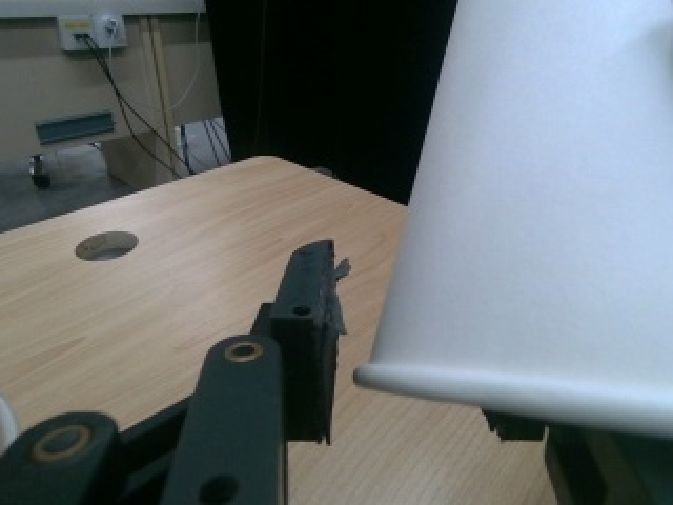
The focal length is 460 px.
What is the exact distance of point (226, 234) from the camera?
1.375ft

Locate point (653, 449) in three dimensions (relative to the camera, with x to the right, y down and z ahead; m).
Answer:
(0.040, 0.025, 0.056)

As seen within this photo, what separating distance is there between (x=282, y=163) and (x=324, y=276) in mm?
496

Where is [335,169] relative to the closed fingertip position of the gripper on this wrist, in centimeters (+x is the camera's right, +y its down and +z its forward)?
(-1.5, -26.5, 130.4)

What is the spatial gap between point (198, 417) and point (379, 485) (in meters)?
0.184

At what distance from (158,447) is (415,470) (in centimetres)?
18.3

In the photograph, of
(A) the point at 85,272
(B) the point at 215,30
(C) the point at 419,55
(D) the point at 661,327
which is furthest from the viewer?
(B) the point at 215,30

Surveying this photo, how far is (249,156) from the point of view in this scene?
4.955 feet

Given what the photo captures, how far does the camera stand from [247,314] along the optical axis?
0.323 meters

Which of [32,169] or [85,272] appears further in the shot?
[32,169]

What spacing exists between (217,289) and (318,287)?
272mm

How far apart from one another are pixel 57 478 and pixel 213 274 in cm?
31.7

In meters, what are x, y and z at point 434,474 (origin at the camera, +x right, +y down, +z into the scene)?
(0.048, 0.109, 0.222)

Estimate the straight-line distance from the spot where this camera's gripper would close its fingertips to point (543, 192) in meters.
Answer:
0.050

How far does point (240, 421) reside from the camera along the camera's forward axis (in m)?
0.061

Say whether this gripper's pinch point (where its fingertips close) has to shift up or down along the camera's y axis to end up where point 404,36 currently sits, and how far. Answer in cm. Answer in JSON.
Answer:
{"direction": "up", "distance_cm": 51.8}

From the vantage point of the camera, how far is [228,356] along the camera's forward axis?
7.5 cm

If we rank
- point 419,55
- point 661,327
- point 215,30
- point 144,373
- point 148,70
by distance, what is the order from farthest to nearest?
point 148,70 > point 215,30 > point 419,55 > point 144,373 > point 661,327

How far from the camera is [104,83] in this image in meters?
1.385

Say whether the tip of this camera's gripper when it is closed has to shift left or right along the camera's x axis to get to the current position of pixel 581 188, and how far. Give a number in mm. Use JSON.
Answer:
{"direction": "right", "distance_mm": 25}

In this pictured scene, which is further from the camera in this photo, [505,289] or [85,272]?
[85,272]

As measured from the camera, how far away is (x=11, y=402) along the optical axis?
0.255 metres

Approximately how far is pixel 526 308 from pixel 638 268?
1.6 centimetres

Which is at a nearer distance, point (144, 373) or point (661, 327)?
point (661, 327)

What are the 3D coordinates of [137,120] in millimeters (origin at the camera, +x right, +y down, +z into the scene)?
(-649, -430, 1501)

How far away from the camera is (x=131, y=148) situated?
1.742 m

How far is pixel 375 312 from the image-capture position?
1.077 ft
